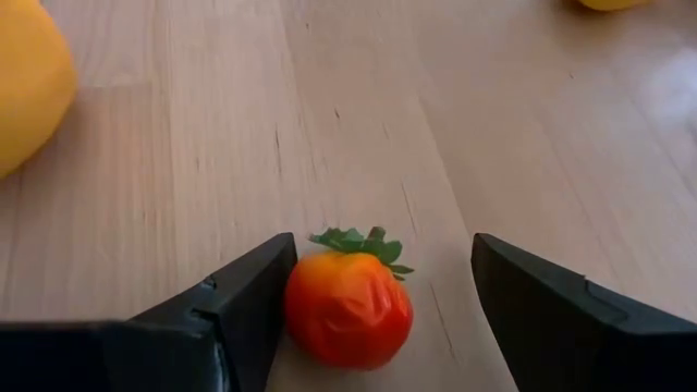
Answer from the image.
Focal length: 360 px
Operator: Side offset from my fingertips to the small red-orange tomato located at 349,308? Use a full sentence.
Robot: I need to move sideways to line up with the small red-orange tomato located at 349,308, and the move is 0.4 inches left.
